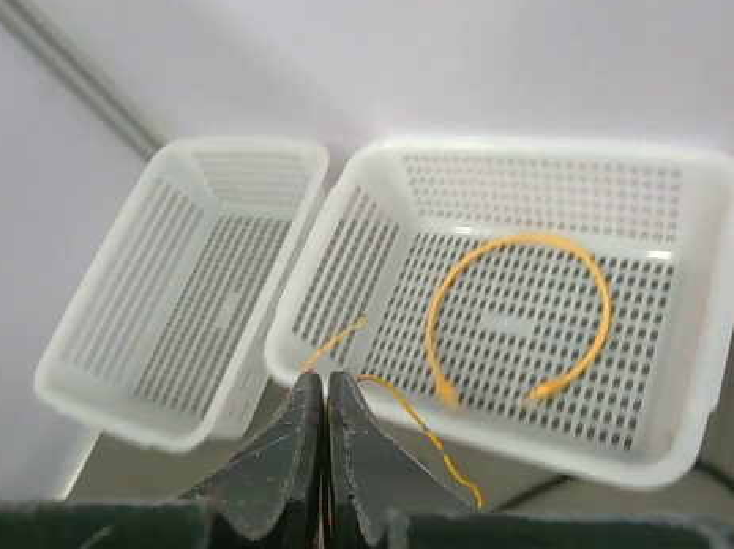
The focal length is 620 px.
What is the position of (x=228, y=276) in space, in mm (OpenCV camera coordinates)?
(-171, 4, 755)

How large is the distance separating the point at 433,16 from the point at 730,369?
14.14 inches

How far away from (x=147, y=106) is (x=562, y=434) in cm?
59.1

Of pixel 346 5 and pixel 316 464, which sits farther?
pixel 346 5

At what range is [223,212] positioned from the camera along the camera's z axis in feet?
2.667

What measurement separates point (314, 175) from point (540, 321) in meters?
0.265

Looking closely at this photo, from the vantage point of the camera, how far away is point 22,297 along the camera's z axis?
0.695 meters

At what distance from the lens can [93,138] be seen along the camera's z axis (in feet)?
2.448

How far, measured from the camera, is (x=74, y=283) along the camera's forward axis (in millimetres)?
750

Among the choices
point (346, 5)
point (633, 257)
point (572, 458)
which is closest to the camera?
point (572, 458)

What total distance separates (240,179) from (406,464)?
0.701 m

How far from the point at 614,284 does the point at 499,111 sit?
0.609 ft

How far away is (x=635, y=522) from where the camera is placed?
0.111 feet

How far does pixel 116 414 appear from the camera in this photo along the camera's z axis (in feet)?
2.058

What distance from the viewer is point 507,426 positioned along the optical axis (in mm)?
526

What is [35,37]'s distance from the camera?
0.649 metres

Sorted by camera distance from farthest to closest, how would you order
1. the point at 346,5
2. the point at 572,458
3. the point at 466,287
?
1. the point at 466,287
2. the point at 346,5
3. the point at 572,458

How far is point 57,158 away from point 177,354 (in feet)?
0.876

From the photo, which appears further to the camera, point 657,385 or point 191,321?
point 191,321

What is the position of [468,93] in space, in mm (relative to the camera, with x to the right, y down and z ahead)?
(84, -150, 526)

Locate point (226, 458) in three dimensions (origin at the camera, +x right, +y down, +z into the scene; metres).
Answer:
(-0.146, 0.192, 0.629)

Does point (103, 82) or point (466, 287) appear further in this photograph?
point (103, 82)

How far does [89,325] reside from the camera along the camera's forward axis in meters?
0.695
